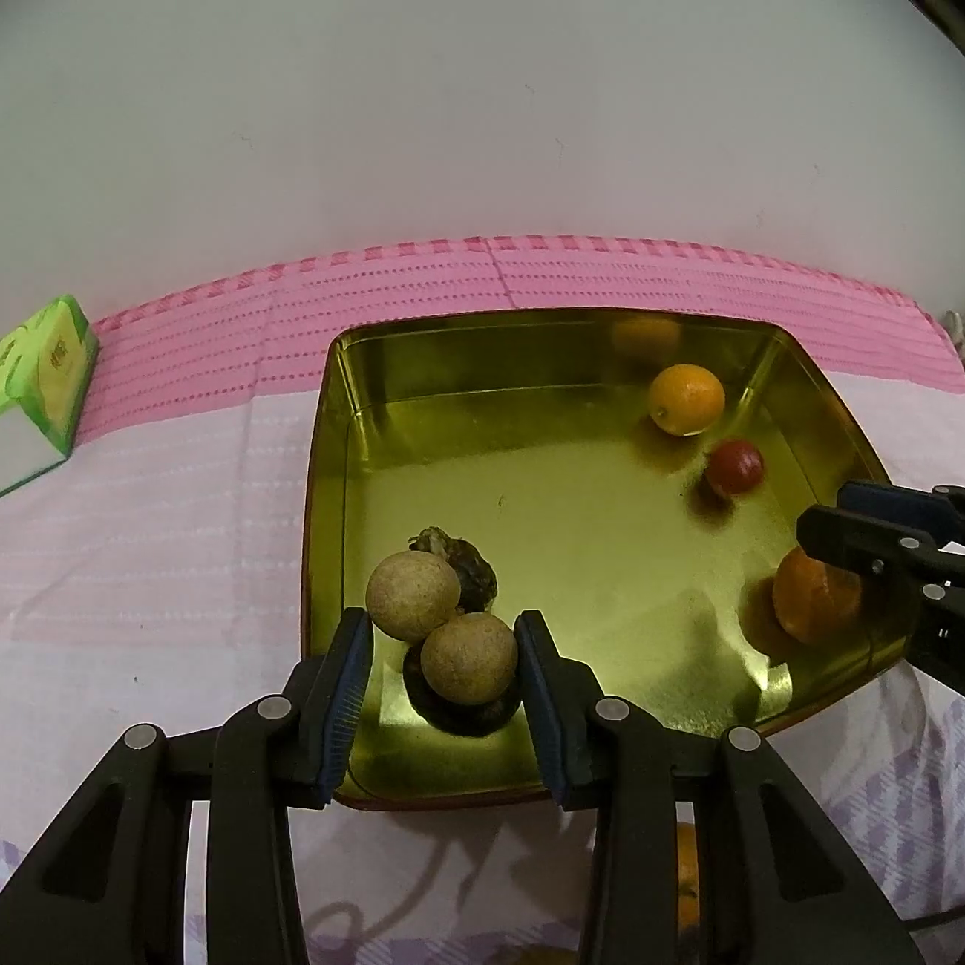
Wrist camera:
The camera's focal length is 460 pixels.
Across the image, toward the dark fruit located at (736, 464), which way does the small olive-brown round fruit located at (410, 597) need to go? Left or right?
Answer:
Right
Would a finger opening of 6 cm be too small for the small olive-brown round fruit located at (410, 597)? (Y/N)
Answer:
N
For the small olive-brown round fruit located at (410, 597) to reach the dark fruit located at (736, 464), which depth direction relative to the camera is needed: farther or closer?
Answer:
Farther
